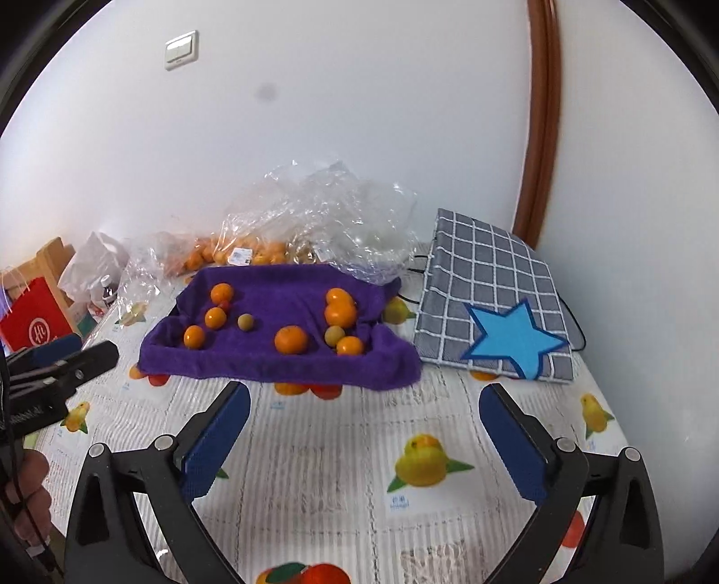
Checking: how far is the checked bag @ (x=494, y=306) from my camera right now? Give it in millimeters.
398

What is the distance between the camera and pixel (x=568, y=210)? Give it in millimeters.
447

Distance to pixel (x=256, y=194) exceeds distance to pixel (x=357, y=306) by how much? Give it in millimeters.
79

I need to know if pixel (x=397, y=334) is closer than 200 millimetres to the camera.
No.

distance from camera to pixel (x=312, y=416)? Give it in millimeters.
285

